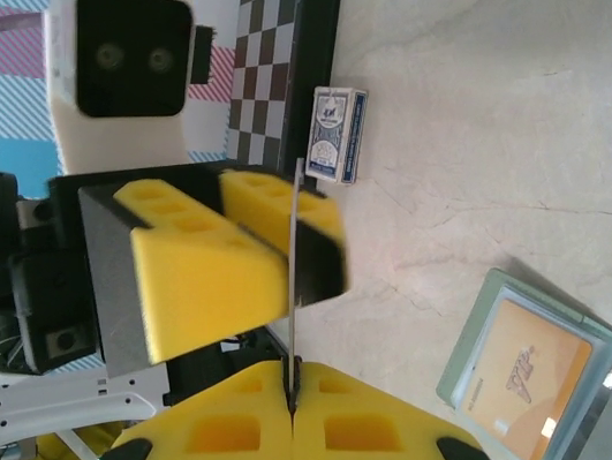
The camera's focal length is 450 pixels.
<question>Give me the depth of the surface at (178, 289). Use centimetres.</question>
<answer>Roughly 10.7 cm.</answer>
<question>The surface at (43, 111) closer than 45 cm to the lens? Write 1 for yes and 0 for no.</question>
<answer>0</answer>
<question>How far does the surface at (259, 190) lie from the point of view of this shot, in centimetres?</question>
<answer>About 15.2 cm from the camera.</answer>
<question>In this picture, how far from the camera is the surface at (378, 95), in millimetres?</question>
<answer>The camera is 409 mm from the surface at (378, 95).</answer>
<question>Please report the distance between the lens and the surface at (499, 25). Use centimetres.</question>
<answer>Roughly 30.2 cm from the viewpoint.</answer>
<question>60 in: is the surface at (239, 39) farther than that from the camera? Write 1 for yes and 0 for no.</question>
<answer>0</answer>
